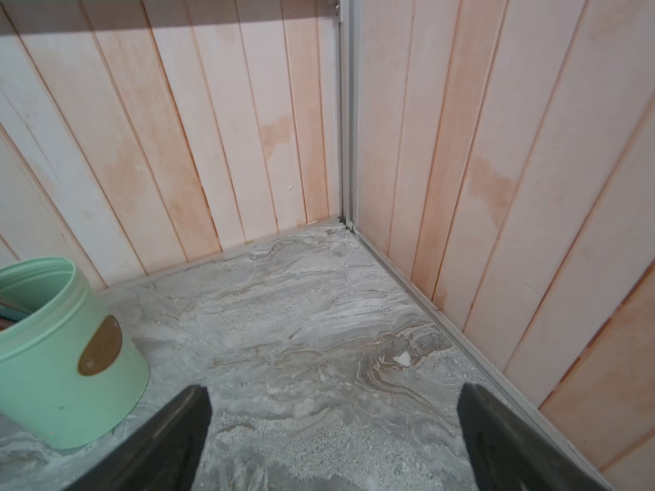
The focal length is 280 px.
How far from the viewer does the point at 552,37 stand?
0.726ft

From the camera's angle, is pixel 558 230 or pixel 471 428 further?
pixel 558 230

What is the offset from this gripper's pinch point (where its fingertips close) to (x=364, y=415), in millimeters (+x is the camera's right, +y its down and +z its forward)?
(37, 124, 205)

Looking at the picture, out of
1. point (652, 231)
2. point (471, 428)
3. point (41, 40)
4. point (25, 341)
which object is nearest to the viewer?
point (471, 428)

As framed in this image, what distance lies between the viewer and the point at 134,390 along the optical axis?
0.323m

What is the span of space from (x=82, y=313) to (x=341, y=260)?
0.349 m

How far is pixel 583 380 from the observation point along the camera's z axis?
270 millimetres

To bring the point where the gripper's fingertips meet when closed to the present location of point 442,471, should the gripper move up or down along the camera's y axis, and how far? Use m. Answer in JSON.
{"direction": "down", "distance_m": 0.150}

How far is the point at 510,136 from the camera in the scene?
0.893 ft

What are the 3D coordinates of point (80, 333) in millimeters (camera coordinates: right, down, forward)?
(-225, 75, 259)

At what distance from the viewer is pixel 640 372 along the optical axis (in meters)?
0.228

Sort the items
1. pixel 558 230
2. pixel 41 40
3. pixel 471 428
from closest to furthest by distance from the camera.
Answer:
1. pixel 471 428
2. pixel 558 230
3. pixel 41 40

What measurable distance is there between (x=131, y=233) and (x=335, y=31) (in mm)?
462

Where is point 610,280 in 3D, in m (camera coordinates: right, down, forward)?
(0.244, 0.028, 0.229)

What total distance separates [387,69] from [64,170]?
1.578 ft

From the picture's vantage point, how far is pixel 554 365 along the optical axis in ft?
0.964

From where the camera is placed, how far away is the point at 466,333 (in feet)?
1.334

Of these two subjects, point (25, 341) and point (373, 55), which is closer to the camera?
point (25, 341)

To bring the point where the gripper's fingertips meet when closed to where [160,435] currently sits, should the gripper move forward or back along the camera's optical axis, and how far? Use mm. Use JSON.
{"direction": "back", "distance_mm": 26}

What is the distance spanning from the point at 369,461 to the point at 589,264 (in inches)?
10.54

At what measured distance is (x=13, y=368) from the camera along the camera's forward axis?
0.228 metres

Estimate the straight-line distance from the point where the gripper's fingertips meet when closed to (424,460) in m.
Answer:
0.242

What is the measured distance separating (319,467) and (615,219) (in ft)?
1.087

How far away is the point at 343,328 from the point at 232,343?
15.2 cm

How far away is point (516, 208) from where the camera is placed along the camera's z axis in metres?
0.285

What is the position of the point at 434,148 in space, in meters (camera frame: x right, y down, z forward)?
(0.143, -0.122, 0.363)

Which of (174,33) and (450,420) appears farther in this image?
(174,33)
